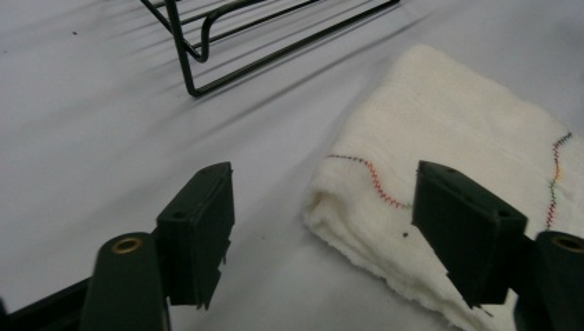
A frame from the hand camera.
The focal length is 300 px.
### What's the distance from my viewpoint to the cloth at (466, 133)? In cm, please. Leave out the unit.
16.0

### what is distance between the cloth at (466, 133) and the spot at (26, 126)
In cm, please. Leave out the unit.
22.3

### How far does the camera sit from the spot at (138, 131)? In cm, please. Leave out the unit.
15.1

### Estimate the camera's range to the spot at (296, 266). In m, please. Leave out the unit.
0.130

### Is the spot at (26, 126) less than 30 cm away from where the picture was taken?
yes

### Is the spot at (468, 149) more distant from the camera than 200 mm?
no

